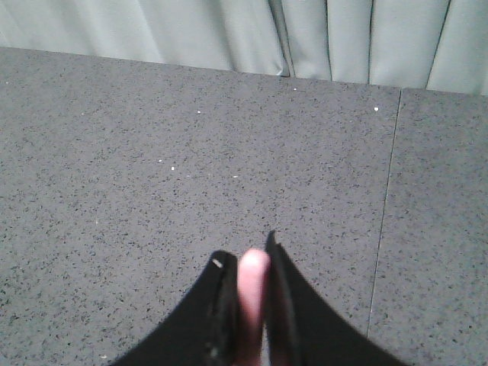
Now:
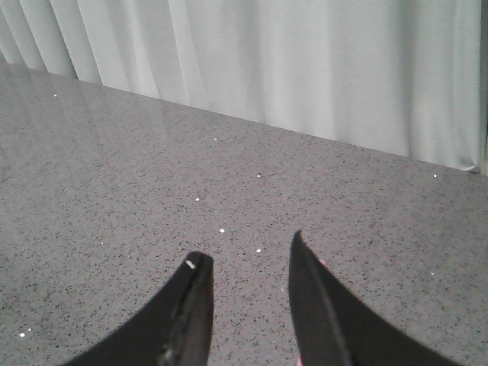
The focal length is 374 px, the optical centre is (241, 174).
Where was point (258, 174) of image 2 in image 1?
[82, 112]
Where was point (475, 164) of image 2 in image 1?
[281, 68]
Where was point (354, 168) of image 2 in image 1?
[179, 89]
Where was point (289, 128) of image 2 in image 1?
[119, 56]
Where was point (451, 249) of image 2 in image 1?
[253, 152]
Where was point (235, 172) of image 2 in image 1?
[58, 114]
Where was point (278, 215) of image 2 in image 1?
[99, 150]
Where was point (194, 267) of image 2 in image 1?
on the gripper
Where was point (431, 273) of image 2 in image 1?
[233, 176]
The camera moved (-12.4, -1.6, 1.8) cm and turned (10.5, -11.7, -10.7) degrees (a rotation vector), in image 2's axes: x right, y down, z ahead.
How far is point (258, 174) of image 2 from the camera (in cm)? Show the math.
Same point in image 1: (82, 112)
Lens distortion: small
Without the rotation = (82, 112) rotated by (-10.5, 11.7, 10.7) degrees = (175, 163)
Parallax in x = 175 - 258 = -83 px
Pixels from centre = 175 - 241 = -66 px
Depth = (focal length * move right - pixels from centre * move ahead) / parallax = (374 * (-12.4) - (-66) * 1.8) / (-83) = (-4637.6 - (-118.8)) / (-83) = -4518.8 / (-83) = 54.4 cm
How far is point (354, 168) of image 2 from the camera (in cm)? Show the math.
Same point in image 1: (179, 89)
Lens distortion: small
Without the rotation = (179, 89) rotated by (-10.5, 11.7, 10.7) degrees = (266, 157)
Parallax in x = 266 - 354 = -88 px
Pixels from centre = 266 - 241 = 25 px
Depth = (focal length * move right - pixels from centre * move ahead) / parallax = (374 * (-12.4) - 25 * 1.8) / (-88) = (-4637.6 - 45) / (-88) = -4682.6 / (-88) = 53.2 cm
